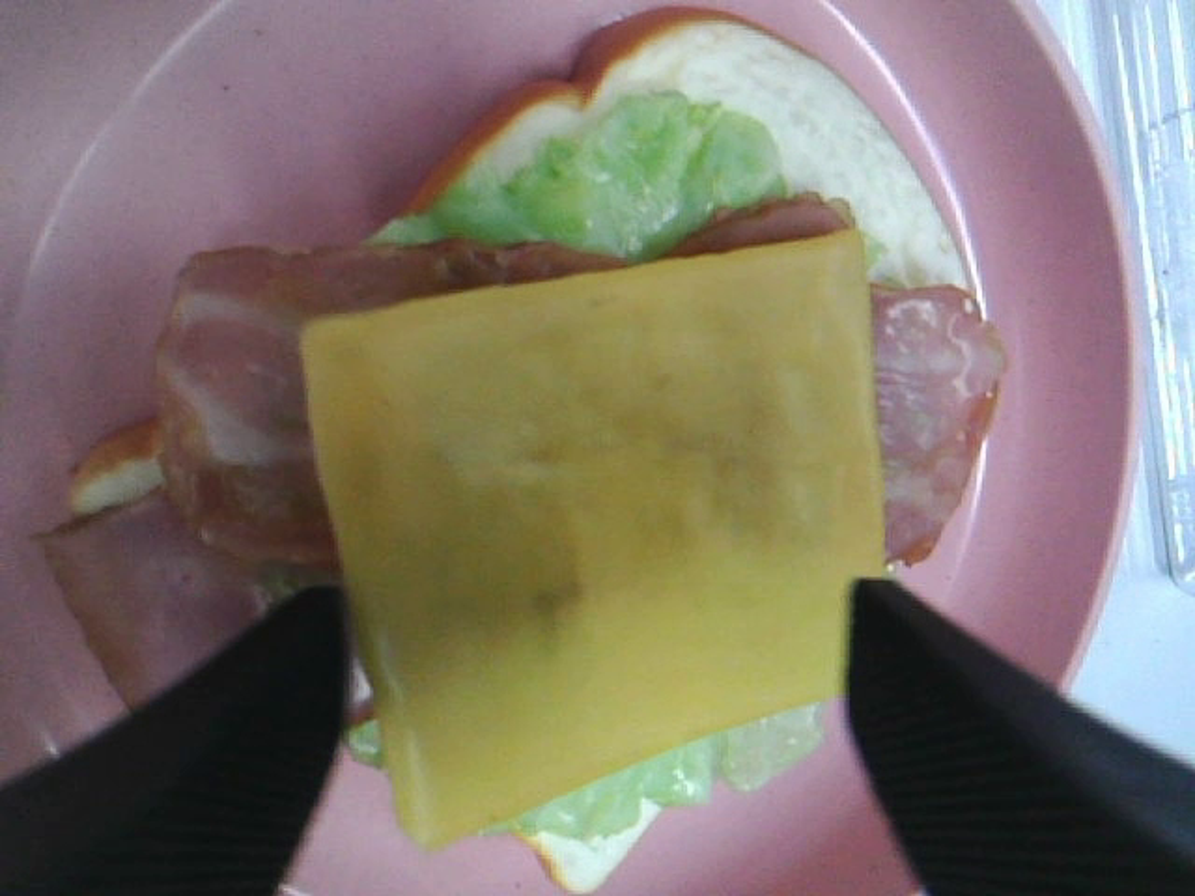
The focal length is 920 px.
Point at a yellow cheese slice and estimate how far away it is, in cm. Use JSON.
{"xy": [598, 542], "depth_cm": 12.8}
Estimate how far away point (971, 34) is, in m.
0.15
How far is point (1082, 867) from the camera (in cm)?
6.9
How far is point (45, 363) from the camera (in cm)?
13.0
